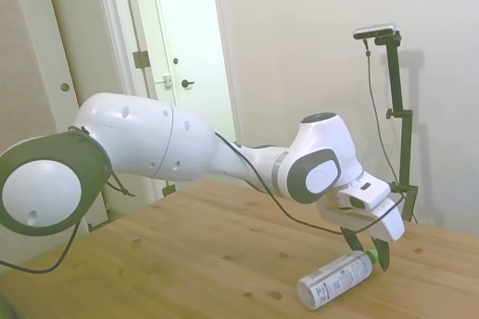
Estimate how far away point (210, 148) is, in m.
0.51
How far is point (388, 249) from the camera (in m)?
0.71
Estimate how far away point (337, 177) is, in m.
0.62
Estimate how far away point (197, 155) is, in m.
0.49
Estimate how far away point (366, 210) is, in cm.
65.0
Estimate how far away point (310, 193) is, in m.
0.60
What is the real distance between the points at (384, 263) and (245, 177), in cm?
32.4
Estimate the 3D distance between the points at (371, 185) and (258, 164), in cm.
20.9
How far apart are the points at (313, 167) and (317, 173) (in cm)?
1.3
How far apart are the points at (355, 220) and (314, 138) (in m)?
0.20
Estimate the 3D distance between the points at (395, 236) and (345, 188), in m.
0.12
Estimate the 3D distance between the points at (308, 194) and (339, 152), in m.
0.10
